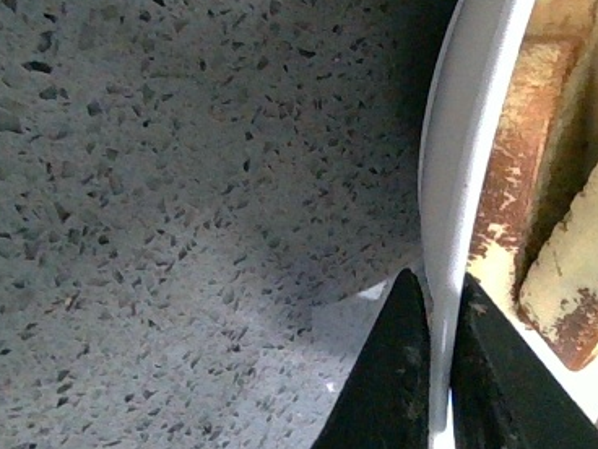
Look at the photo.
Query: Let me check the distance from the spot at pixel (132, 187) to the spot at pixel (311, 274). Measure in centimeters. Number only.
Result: 5.2
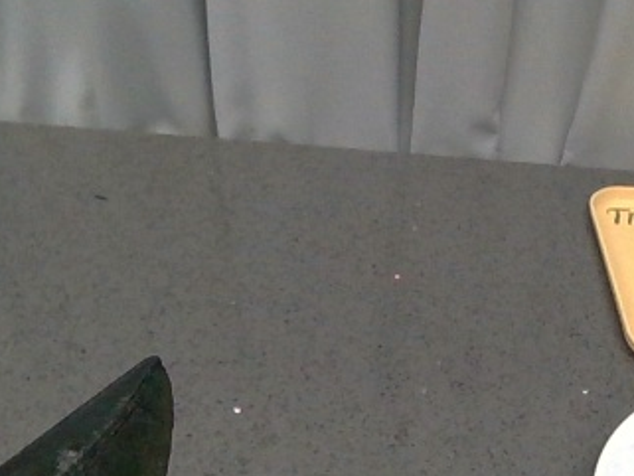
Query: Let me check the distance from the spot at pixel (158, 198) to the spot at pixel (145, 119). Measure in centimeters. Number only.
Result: 13.7
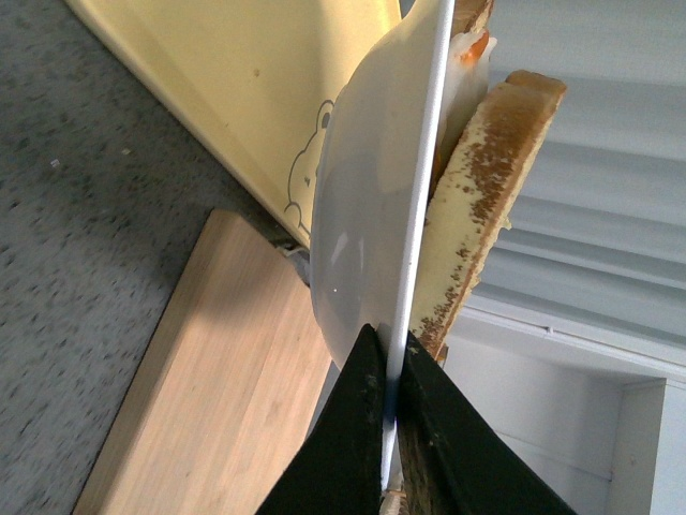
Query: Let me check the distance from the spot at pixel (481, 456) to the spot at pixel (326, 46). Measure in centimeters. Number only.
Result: 26.2
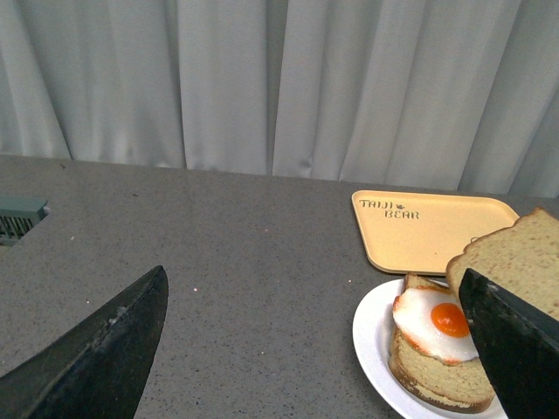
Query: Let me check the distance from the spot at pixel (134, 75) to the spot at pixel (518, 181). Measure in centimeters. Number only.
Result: 80.3
